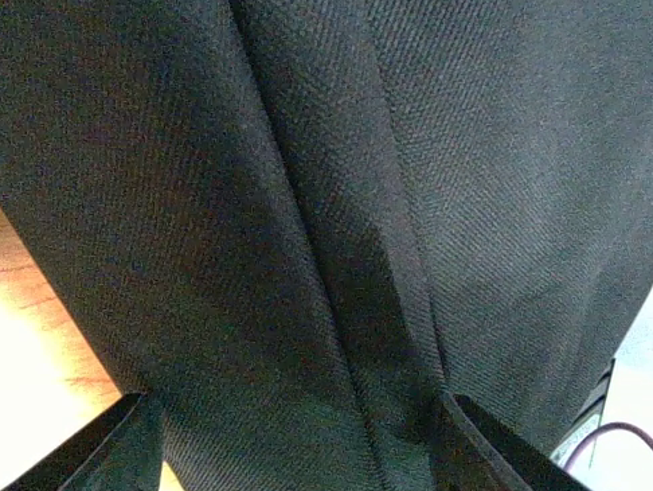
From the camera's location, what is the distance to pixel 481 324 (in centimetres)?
11.0

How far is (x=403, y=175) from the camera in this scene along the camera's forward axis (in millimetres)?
91

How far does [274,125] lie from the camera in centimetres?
7.9

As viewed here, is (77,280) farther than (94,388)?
No

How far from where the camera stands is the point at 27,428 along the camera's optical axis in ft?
0.445

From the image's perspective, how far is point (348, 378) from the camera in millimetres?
98

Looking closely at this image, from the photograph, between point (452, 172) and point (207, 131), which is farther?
point (452, 172)

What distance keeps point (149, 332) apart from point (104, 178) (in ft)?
0.095

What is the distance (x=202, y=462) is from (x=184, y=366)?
0.023 m

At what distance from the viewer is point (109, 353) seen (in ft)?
0.316

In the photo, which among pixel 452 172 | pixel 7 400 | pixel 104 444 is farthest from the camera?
pixel 7 400

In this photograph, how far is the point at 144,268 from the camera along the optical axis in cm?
8.5

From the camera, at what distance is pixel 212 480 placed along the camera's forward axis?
0.346 ft

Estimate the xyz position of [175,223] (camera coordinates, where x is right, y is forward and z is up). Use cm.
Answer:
(-2.4, 8.1, 0.3)

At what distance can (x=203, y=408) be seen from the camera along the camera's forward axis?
98 millimetres

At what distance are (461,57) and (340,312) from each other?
0.048m

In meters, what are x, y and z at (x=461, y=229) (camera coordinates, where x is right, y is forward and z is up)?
(0.025, 0.100, 0.003)

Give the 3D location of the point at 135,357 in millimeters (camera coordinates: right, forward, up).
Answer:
(-35, 95, -21)

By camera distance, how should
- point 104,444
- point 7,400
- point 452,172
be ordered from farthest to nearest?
point 7,400 > point 452,172 > point 104,444

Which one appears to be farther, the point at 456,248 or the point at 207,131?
the point at 456,248

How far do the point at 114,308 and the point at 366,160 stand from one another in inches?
1.98

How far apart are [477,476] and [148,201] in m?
0.064
